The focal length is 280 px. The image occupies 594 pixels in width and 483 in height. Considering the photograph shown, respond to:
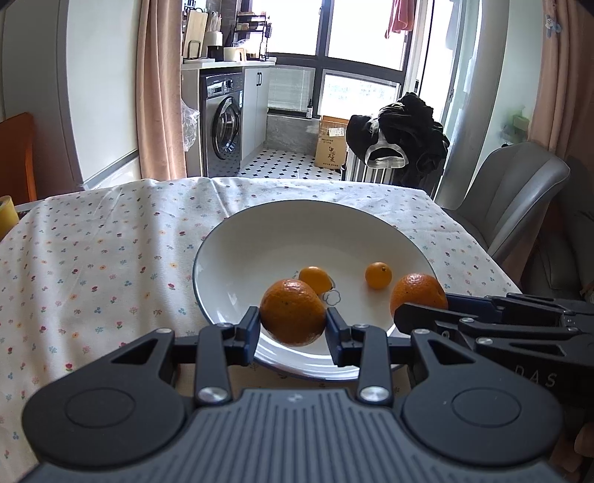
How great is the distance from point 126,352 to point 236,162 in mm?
2069

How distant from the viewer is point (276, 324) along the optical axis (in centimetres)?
13.6

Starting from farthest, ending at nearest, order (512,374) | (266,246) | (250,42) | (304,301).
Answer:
(250,42) > (266,246) > (304,301) > (512,374)

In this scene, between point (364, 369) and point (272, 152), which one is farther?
point (272, 152)

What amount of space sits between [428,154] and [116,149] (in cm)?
120.4

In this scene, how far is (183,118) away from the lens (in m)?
1.134

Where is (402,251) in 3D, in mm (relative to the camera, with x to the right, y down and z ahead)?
(108, 4, 259)

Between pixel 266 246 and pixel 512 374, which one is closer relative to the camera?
pixel 512 374

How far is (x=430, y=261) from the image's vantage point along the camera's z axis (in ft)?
0.974

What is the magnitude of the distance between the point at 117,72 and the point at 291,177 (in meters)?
1.621

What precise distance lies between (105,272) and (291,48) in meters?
2.752

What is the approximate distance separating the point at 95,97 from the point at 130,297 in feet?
2.785

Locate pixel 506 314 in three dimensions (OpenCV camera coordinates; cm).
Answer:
(14.2, 4.5, 13.9)

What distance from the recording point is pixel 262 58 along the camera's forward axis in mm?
2130

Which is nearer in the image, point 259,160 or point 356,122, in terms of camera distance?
point 356,122

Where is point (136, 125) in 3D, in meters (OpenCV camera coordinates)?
(-0.624, -0.489, 0.894)

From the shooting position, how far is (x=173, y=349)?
0.083 meters

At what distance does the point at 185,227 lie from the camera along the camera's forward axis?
0.306 m

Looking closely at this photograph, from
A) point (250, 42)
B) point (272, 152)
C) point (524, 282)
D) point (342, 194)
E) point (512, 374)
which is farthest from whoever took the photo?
point (272, 152)

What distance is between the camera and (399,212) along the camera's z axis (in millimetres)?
382

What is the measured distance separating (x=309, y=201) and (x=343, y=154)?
2.159 m

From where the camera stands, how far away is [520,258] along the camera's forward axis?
917 millimetres

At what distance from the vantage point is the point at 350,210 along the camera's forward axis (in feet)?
0.969
